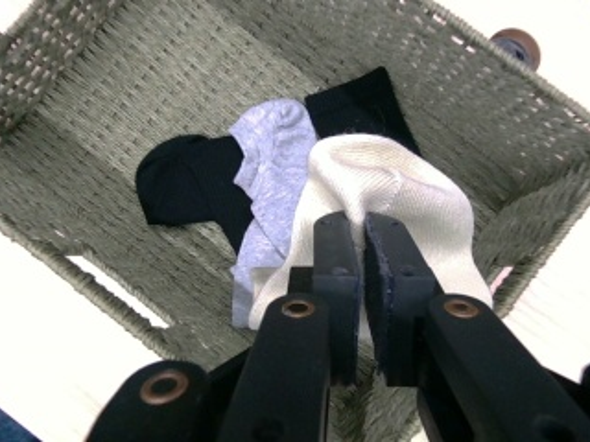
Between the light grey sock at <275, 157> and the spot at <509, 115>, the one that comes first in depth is the spot at <509, 115>.
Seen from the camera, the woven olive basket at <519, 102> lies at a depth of 0.245 m.
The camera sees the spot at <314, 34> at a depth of 0.351 m.
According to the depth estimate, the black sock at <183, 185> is 0.339 m from the camera.
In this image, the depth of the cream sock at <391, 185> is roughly 0.135 m.
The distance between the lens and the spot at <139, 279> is 0.305 m.
